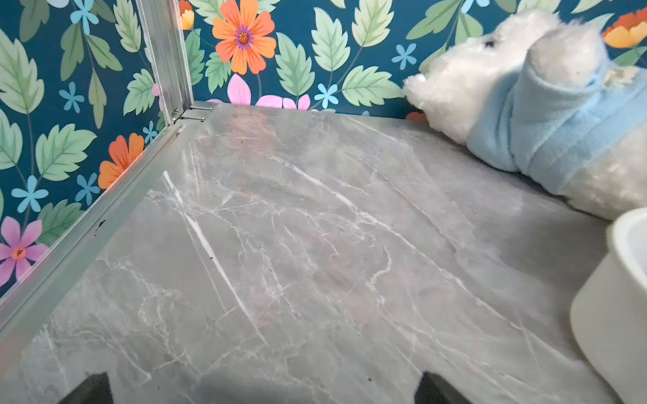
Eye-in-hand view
Q1. Which is at a greater distance from the camera, the surface at [142, 172] or the surface at [567, 76]?
A1. the surface at [142, 172]

Q2. Which is at a greater distance from the camera, the surface at [354, 274] or the surface at [130, 45]?
A2. the surface at [130, 45]

Q3. Which is at a greater distance from the camera, the surface at [535, 252] or the surface at [204, 150]?
A3. the surface at [204, 150]

Q4. distance the surface at [567, 76] and the surface at [354, 274]
Report lengths in cm. A rough figure will do.
A4. 19 cm

Q5. Range to the surface at [100, 276], in cm? A rough figure will do.
A5. 21 cm

